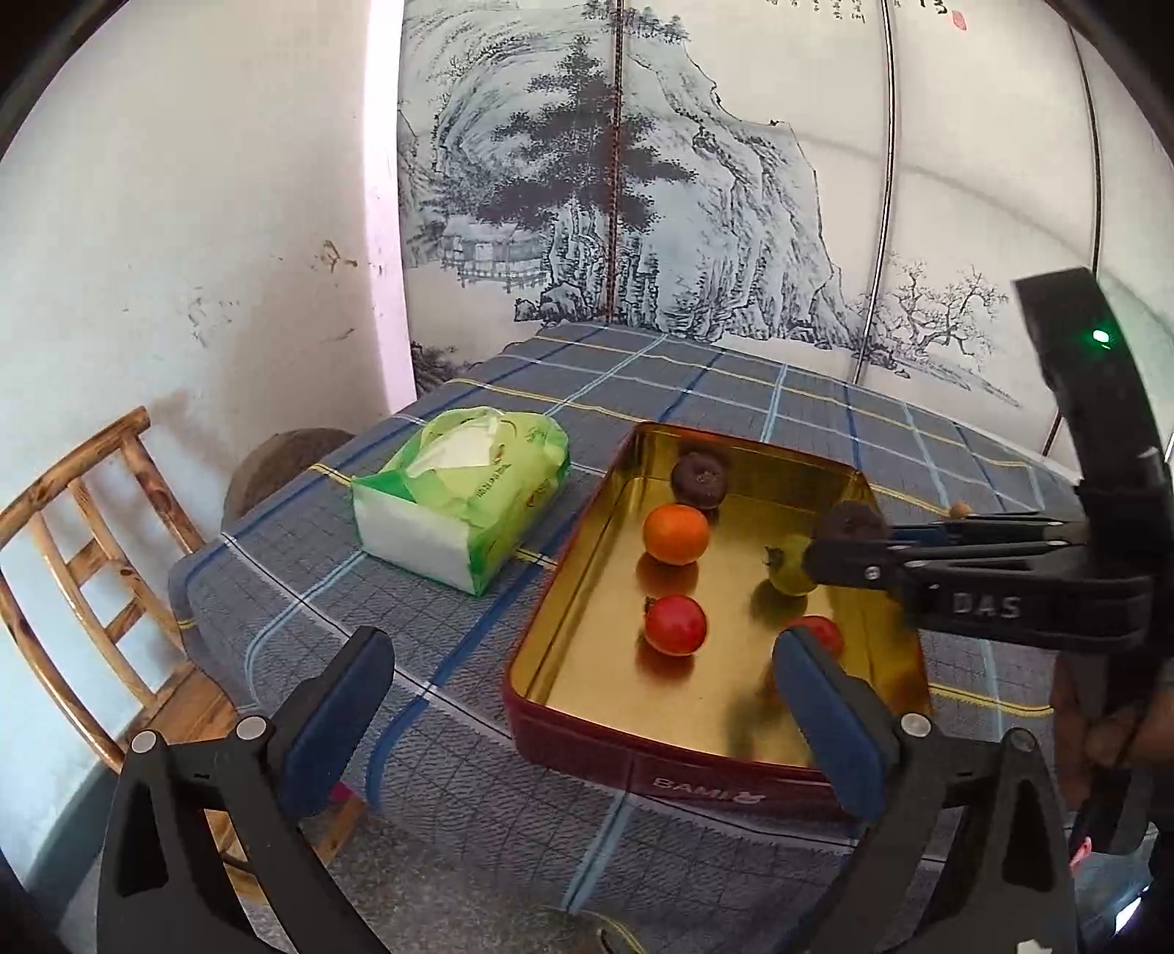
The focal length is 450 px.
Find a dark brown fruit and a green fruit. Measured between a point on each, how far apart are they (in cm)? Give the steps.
Dark brown fruit: pixel (698, 481), depth ≈ 30.5 cm
Green fruit: pixel (784, 561), depth ≈ 23.5 cm
Gap in the image plane ≈ 5.8 cm
Depth gap = 30.5 − 23.5 = 7.0 cm
Straight-line distance = √(gap in the image plane² + depth gap²) = √(5.8² + 7.0²) = 9.1 cm
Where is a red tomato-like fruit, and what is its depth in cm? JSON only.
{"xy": [674, 624], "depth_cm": 20.1}
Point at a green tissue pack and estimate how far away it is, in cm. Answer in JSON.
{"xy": [458, 494], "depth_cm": 23.0}
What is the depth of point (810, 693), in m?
0.084
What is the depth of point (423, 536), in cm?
23.2
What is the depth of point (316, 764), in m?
0.062
